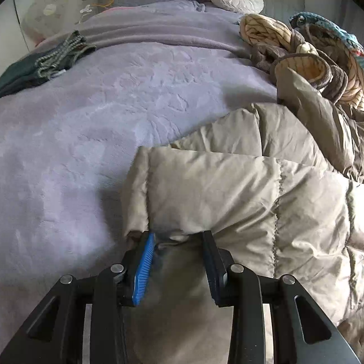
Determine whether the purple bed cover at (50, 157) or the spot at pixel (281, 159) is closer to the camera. The spot at pixel (281, 159).
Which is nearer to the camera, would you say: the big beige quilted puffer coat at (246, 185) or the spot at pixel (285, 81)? The big beige quilted puffer coat at (246, 185).
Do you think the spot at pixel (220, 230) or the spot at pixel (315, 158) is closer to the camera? The spot at pixel (220, 230).
